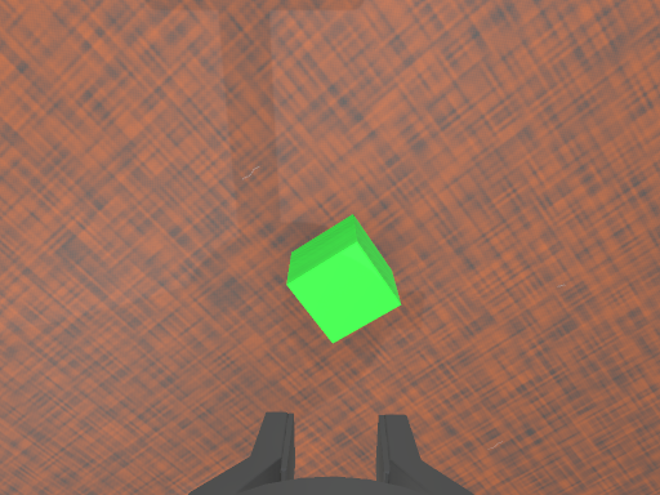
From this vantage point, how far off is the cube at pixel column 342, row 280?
~24.0 cm

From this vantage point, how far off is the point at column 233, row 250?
~27.7 cm

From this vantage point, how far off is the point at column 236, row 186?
~26.3 cm

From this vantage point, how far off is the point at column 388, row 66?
~24.0 cm

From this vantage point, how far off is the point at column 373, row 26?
~23.3 cm

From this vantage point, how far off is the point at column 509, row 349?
~30.3 cm

